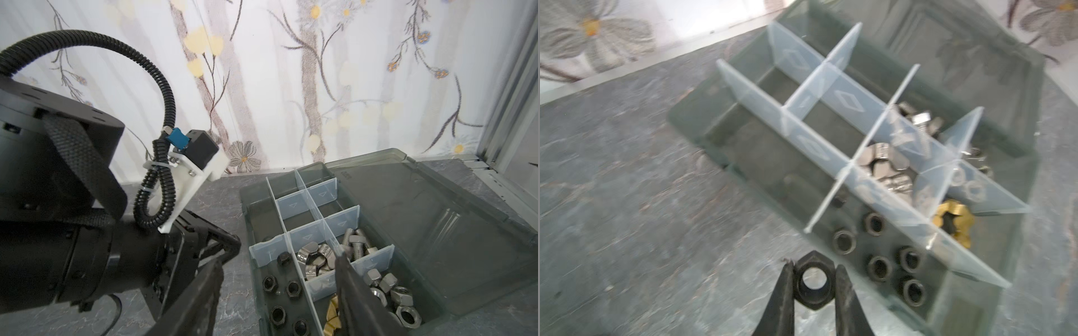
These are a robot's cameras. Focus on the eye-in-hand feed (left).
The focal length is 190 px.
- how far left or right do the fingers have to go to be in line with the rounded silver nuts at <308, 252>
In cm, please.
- right by 5.5 cm
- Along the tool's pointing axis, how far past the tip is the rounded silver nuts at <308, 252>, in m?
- around 0.147 m
